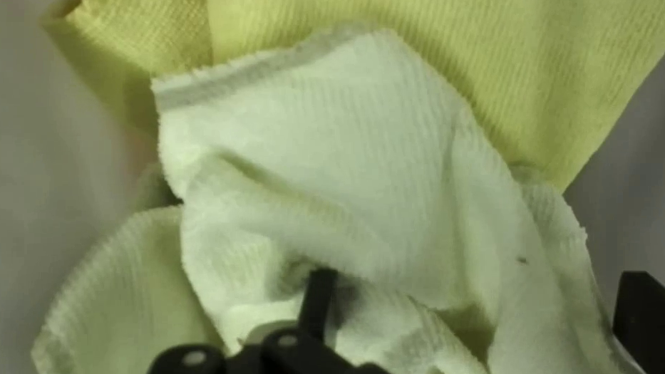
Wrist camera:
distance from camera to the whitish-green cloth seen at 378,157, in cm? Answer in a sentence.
From the lens, the whitish-green cloth seen at 378,157 is about 12.3 centimeters away.

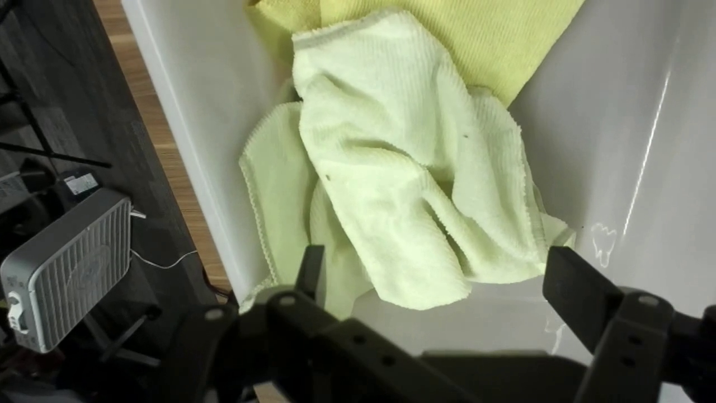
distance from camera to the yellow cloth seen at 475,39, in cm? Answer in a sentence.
From the lens, the yellow cloth seen at 475,39 is about 19.9 centimeters away.

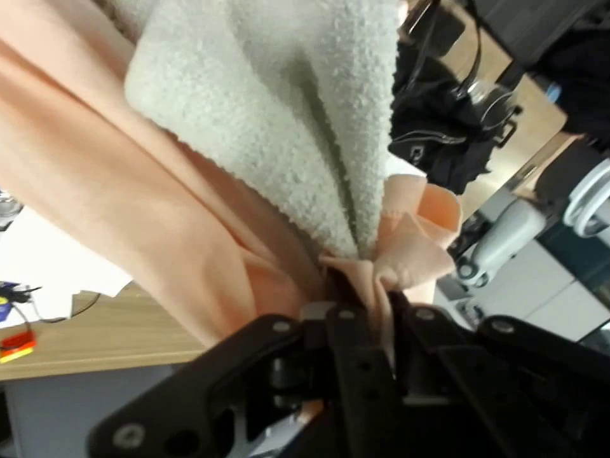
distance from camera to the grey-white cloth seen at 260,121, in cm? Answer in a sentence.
From the lens, the grey-white cloth seen at 260,121 is about 13.7 centimeters away.

